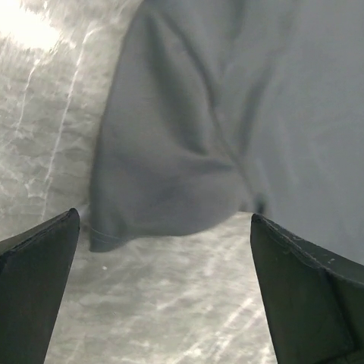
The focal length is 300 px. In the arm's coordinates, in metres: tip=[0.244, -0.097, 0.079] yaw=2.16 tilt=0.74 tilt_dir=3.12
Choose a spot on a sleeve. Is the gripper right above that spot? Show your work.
Sleeve: at (162, 189)
Spot straight below the gripper: (122, 183)
Error right in the image ≈ 0.030 m
Error up in the image ≈ -0.009 m
Image right, in the arm's axes = (cos(yaw), sin(yaw)) = (cos(2.16), sin(2.16)) = (-0.556, 0.831)
Image up, in the arm's axes = (-sin(yaw), cos(yaw)) = (-0.831, -0.556)
Move = error right × image right + error up × image up = 0.030 × (-0.556, 0.831) + (-0.009) × (-0.831, -0.556) = (-0.009, 0.030) m
Target = tip + move = (0.244, -0.097) + (-0.009, 0.030) = (0.235, -0.067) m
Distance to move = √((-0.009)² + 0.030²) = 0.031 m
Lined up (within 0.02 m)? 0.031 ≥ 0.02, so no
